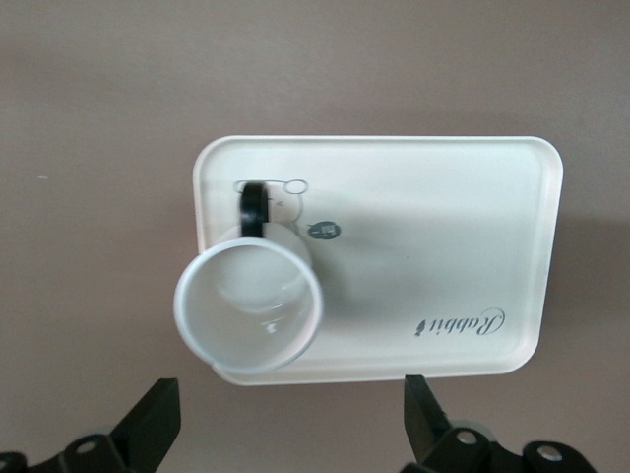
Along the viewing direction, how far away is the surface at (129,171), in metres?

0.305

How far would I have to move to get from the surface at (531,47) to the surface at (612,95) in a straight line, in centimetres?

8.3

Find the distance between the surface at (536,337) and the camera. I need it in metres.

0.361

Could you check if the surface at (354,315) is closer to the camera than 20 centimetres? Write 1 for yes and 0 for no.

0

